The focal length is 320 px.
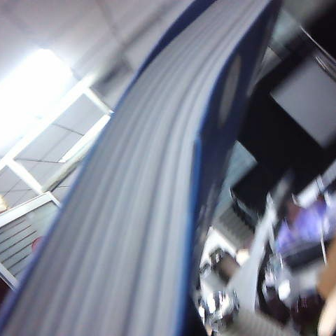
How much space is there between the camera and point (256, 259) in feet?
2.40

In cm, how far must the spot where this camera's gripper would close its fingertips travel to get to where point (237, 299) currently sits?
51.6

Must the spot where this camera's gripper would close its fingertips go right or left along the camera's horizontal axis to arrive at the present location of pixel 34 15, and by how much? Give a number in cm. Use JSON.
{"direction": "left", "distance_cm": 91.8}

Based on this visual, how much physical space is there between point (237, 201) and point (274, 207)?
1.82 metres

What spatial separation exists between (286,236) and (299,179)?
0.21m

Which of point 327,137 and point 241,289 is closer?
point 241,289

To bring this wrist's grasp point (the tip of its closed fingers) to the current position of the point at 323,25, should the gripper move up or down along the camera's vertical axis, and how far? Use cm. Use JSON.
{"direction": "up", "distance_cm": 27.2}

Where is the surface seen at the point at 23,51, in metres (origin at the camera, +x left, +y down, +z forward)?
(1.075, -0.868, 2.409)

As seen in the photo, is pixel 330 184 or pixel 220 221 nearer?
pixel 330 184

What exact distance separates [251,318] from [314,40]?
484 millimetres

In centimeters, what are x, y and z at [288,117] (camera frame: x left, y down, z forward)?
(-38.9, -16.4, 101.9)

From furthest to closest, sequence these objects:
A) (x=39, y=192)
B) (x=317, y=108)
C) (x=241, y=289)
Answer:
(x=39, y=192) → (x=317, y=108) → (x=241, y=289)

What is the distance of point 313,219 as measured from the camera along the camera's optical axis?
3.310 feet

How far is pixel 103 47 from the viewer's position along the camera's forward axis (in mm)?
3084

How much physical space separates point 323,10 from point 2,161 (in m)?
2.96

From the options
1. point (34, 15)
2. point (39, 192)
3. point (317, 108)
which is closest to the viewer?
point (317, 108)

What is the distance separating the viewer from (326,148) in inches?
39.65

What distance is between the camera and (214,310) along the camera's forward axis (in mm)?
564

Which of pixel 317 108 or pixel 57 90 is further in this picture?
pixel 57 90

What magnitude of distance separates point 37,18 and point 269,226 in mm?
2262

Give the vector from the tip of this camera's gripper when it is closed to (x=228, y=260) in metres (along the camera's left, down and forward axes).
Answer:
(-0.204, 0.265, 0.938)

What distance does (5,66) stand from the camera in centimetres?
239.2

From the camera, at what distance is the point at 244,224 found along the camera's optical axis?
2.62 meters

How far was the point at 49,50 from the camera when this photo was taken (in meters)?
2.60

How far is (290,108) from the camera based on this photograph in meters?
1.01

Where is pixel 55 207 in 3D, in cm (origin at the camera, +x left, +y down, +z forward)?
(96.0, 33.2, 275.9)

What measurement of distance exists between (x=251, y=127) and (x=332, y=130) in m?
0.24
